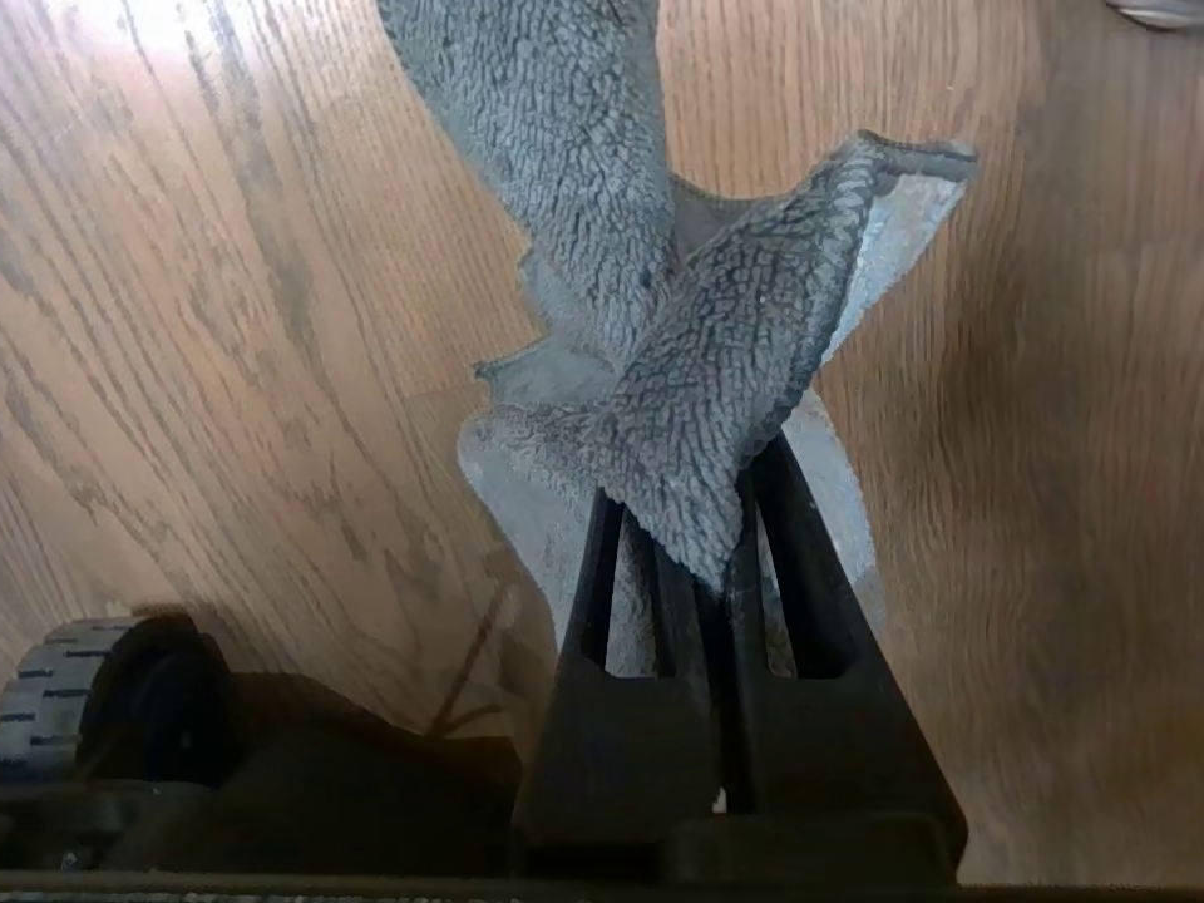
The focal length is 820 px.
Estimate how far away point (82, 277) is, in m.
0.445
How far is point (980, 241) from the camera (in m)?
0.420
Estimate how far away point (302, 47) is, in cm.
39.6
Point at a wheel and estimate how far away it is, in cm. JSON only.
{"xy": [114, 697], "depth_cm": 45.2}
